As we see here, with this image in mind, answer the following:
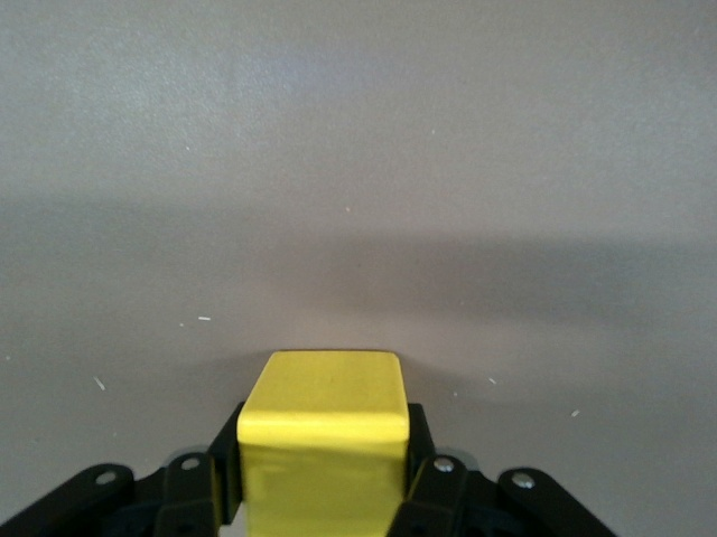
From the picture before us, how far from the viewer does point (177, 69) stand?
15.0cm

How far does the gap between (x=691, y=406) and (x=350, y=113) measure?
17.6 cm

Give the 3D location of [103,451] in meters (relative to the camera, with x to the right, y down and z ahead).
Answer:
(-0.110, 0.077, 0.183)

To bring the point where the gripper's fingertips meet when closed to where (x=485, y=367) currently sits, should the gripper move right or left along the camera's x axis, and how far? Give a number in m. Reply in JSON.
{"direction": "right", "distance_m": 0.060}

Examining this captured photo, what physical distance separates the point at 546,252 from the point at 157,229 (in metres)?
0.145

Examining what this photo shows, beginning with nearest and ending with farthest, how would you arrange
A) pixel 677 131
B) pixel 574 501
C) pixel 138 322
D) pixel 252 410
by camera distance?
1. pixel 574 501
2. pixel 252 410
3. pixel 677 131
4. pixel 138 322

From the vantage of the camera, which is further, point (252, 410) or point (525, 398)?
point (525, 398)

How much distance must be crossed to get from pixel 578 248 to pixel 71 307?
0.197 m

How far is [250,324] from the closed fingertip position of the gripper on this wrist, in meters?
0.051

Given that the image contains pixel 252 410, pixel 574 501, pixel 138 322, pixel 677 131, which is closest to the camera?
pixel 574 501

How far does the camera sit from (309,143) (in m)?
0.154

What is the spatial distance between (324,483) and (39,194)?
0.481 feet

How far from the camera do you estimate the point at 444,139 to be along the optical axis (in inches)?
6.01

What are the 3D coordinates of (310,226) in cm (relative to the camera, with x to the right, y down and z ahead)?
(-1.9, -1.6, 16.1)

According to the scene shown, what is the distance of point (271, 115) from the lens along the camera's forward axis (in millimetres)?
153

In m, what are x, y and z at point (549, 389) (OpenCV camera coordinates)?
(0.075, 0.048, 0.171)

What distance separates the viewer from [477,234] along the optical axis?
0.523 ft

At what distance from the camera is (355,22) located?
14.6 cm

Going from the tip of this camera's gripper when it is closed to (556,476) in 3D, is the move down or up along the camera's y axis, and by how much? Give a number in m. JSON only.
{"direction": "down", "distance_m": 0.026}

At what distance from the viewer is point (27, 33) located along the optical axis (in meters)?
0.149

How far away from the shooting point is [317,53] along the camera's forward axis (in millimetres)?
148

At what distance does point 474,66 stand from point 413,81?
0.021 m

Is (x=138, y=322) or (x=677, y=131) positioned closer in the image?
(x=677, y=131)

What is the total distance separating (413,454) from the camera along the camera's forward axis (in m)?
0.123

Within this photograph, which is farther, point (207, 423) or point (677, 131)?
point (207, 423)

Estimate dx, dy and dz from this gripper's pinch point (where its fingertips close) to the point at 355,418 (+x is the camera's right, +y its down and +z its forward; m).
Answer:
(0.009, -0.017, -0.039)

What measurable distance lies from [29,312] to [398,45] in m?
0.174
